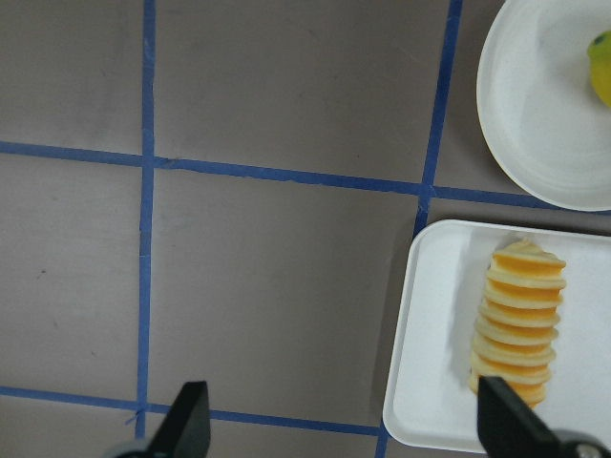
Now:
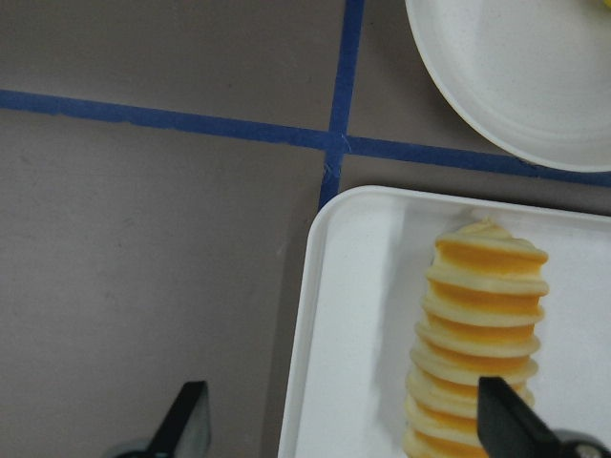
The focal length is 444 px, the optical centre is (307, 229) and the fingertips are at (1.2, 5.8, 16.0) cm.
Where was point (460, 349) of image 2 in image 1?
[508, 323]
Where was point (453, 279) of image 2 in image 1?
[505, 279]
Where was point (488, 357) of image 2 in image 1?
[526, 327]
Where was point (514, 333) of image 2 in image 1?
[543, 312]
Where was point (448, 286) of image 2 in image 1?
[501, 284]
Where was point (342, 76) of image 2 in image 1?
[431, 148]
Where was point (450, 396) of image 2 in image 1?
[502, 352]
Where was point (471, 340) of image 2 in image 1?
[515, 317]
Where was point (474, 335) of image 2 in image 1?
[518, 314]
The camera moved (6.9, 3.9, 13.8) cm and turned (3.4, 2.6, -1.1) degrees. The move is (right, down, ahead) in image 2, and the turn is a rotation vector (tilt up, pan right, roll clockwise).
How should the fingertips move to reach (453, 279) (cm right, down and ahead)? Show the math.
In image 1: (505, 279)
Lens distortion: small
With the camera's turn undone = (505, 279) rotated by (-3.4, -2.6, 1.1) degrees = (482, 308)
Parallax in x = 482 − 453 = 29 px
Pixels from centre = 482 − 307 = 175 px
Depth = (focal length × move right − pixels from centre × move ahead) / parallax = (444 × 6.9 − 175 × 13.8) / 29 = (3063.6 − 2415) / 29 = 648.6 / 29 = 22.4 cm
Right of the camera = (x − centre x) × depth / focal length = (453 − 307) × 22.4 / 444 = 7.4 cm
Down from the camera = (y − centre y) × depth / focal length = (279 − 229) × 22.4 / 444 = 2.5 cm
Offset = (right, down, depth) − fingertips = (7.4, 2.5, 22.4) − (1.2, 5.8, 16.0) = (6.2, -3.3, 6.4) cm
Between the fingers? no
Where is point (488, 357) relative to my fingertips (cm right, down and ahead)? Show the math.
In image 1: (526, 327)
Lens distortion: small, but the shift is too small to rely on once the turn is undone
Estimated depth ≈ 22.4 cm
Right of the camera = (x − centre x) × depth / focal length = (488 − 307) × 22.4 / 444 = 9.1 cm
Down from the camera = (y − centre y) × depth / focal length = (357 − 229) × 22.4 / 444 = 6.5 cm
Offset = (right, down, depth) − fingertips = (9.1, 6.5, 22.4) − (1.2, 5.8, 16.0) = (7.9, 0.7, 6.4) cm
Between the fingers? no
